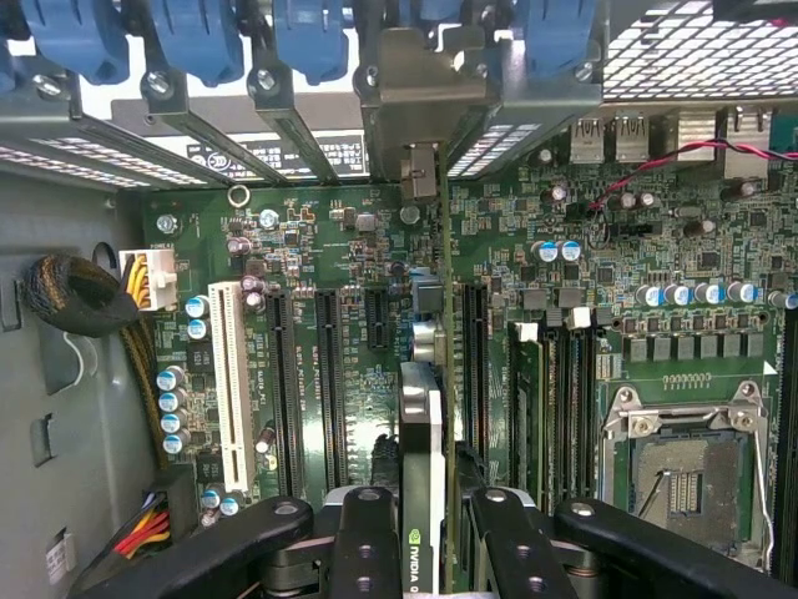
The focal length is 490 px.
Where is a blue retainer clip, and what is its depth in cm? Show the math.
Position in the image: (311, 31)
Edges: (276, 42), (347, 42)
Size in the image = 347 - 276 = 71 px
Actual size: about 1.2 cm
Depth = focal length * actual size / size in the image = 490 * 1.2 / 71 = 8.3 cm
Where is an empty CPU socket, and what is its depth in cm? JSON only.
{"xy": [680, 473], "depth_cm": 22.0}
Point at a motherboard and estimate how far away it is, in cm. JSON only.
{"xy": [337, 238], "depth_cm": 20.5}
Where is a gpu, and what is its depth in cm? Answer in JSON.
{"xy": [422, 412], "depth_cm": 13.2}
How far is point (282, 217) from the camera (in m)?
0.203
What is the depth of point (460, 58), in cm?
9.0
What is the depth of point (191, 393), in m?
0.208
